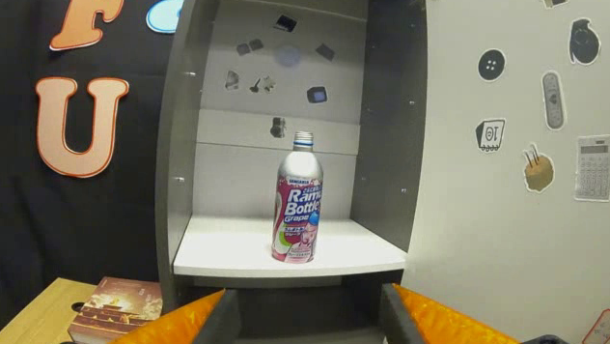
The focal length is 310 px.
(1) Find the distance between point x=291, y=231 and the camera. Answer in a sentence.
Solution: The distance from the camera to point x=291, y=231 is 42 centimetres.
(2) Give the pixel coordinates of a white shelf.
Solution: x=231, y=253
